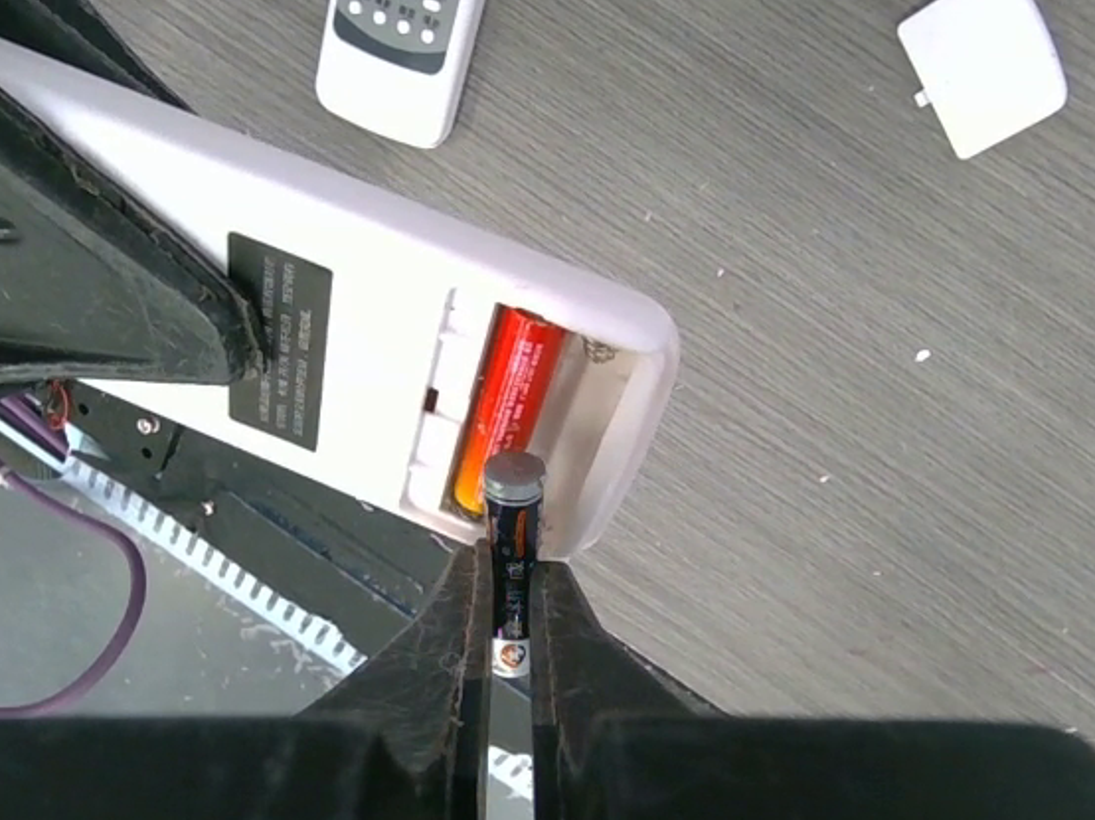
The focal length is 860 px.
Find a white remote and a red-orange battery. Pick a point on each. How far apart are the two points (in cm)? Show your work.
White remote: at (394, 58), depth ~ 30.7 cm
Red-orange battery: at (522, 354), depth ~ 12.6 cm
Gap across the image ~ 14.1 cm
Depth gap = 30.7 - 12.6 = 18.1 cm
Straight-line distance = sqrt(gap across the image**2 + depth gap**2) = sqrt(14.1**2 + 18.1**2) = 22.9 cm
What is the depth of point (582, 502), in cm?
14.1
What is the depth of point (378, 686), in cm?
8.5
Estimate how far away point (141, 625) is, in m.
0.516
